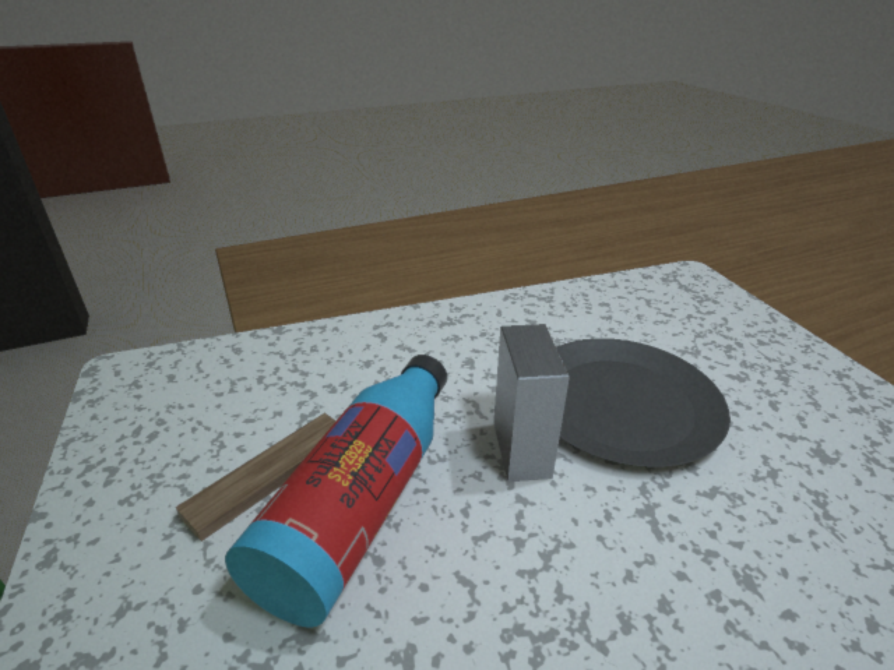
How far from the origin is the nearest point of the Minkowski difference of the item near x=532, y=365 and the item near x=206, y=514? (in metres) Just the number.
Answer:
0.098
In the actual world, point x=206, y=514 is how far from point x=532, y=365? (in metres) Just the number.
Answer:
0.200
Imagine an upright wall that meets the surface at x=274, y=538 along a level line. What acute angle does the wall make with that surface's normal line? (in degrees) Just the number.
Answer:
1
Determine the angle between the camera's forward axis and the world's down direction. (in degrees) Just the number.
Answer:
56
